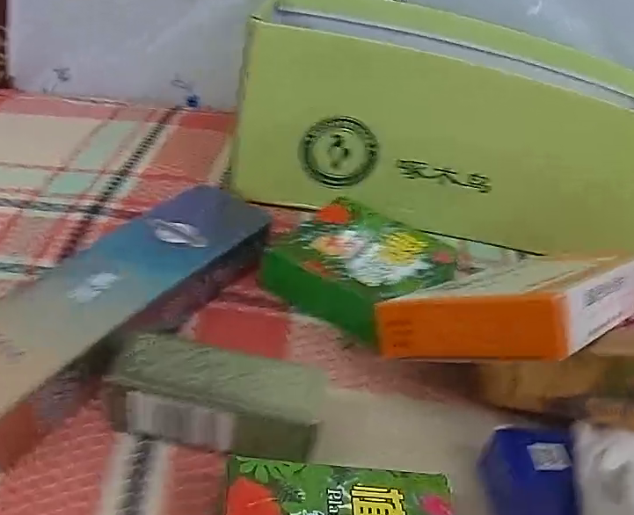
Prompt: How far is the spot at pixel 358,105 away from the spot at pixel 212,19? Use m. Just the number.
Response: 0.184

Prompt: So which is further, the spot at pixel 180,158 or the spot at pixel 299,263?
Response: spot at pixel 180,158

Prompt: Which is the closer of the two, the spot at pixel 212,19 or the spot at pixel 358,105?
Response: spot at pixel 358,105

Prompt: Depth of the spot at pixel 491,247 from the viewer? Use m. Just the number.
Response: 0.323

Prompt: Estimate the distance from the camera to the spot at pixel 291,169. Use m. Just the number.
Response: 0.302

Prompt: Estimate how far from the lens the spot at pixel 624,146 is. Use m. Just the number.
Response: 0.290

